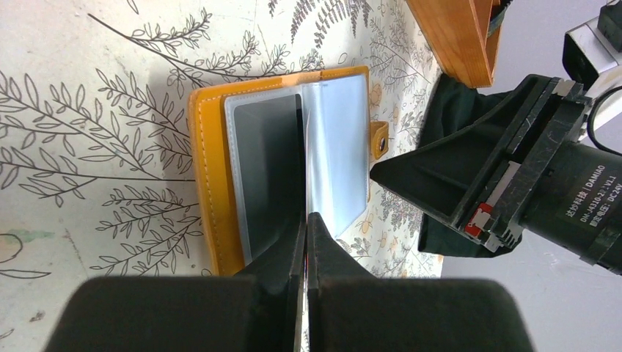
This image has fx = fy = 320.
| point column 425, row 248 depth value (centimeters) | 39.3 |
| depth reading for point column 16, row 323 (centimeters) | 8.7 |
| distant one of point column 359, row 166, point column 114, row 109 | point column 359, row 166 |
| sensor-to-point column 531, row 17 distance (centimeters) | 52.2 |
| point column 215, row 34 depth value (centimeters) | 12.6 |
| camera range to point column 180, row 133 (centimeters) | 11.9 |
